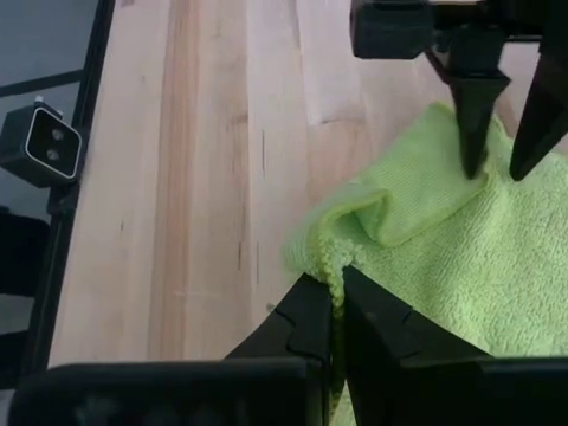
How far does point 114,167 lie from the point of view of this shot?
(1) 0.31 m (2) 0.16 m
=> 1
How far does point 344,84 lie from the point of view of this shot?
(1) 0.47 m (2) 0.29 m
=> 2
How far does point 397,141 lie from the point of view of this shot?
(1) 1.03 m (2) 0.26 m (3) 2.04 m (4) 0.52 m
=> 2
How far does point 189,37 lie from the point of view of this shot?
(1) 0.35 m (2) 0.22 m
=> 1
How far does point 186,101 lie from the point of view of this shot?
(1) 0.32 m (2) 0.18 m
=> 1
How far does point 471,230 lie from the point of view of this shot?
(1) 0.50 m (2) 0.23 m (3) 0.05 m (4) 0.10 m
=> 2
